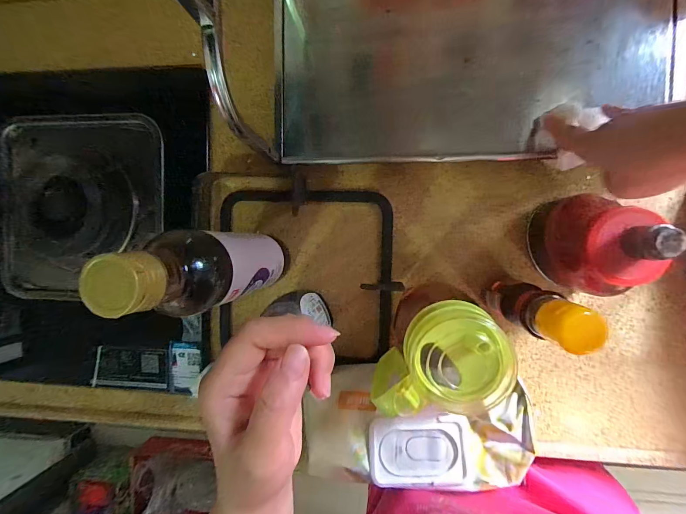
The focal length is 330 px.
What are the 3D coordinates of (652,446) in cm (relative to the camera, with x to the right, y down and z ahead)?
(34.1, 20.9, 36.3)

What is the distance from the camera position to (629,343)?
36.3cm

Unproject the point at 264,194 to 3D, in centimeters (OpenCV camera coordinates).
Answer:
(-9.7, -7.7, 40.7)

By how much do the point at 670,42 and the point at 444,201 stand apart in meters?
0.245

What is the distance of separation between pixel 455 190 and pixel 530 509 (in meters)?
0.311

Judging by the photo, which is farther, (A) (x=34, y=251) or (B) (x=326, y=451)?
(A) (x=34, y=251)

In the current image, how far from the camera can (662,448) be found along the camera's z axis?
362 millimetres

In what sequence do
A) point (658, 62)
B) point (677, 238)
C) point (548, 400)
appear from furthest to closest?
point (548, 400), point (658, 62), point (677, 238)

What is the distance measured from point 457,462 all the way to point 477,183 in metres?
0.294

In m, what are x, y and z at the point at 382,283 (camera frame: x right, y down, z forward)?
(0.047, 0.031, 0.387)

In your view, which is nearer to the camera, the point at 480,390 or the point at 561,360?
the point at 480,390

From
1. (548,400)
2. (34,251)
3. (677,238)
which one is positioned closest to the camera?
(677,238)

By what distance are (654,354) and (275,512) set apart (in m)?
0.419

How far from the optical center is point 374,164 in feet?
1.276

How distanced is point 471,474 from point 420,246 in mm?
236

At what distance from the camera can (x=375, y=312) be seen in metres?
0.386

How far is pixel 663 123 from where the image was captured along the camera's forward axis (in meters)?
0.204

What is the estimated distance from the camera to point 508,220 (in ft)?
1.221

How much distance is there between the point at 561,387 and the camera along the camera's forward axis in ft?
1.229

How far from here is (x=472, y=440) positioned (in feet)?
1.088

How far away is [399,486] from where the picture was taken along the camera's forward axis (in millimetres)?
314

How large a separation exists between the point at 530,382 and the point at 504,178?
9.24 inches

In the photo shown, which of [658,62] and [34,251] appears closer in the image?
[658,62]
